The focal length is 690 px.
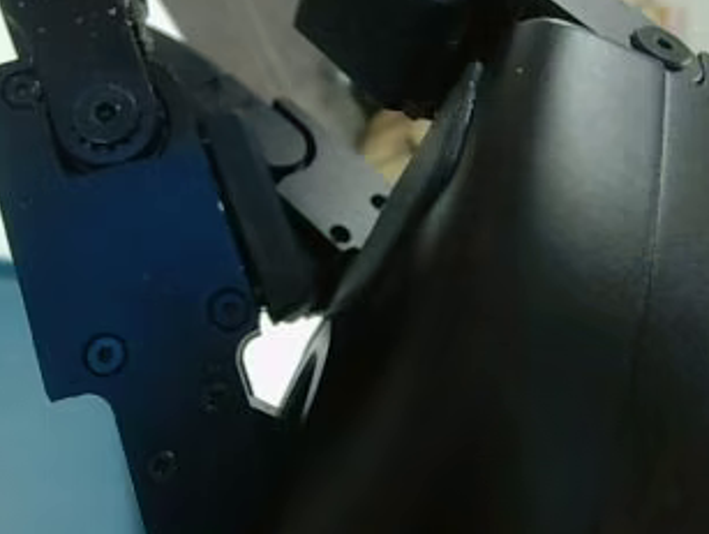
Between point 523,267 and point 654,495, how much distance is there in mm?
19

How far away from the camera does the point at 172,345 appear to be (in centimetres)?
7.2

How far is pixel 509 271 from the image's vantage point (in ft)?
0.190

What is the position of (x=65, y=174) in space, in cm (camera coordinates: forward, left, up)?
(7.2, 3.1, 1.0)

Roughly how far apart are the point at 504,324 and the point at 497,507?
0.013 metres

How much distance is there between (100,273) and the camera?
0.071 meters

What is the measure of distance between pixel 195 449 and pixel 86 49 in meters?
0.044

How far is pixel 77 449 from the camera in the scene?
346mm

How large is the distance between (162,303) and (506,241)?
1.40 inches

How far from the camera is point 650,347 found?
0.192ft

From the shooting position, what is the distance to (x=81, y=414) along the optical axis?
0.356 m

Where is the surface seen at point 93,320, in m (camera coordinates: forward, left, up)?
(0.071, 0.027, -0.005)

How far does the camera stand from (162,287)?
7.2 cm

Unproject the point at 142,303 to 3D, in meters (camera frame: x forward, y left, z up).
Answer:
(0.072, 0.022, -0.004)

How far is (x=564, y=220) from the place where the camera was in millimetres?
60

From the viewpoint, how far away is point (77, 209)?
0.234 feet
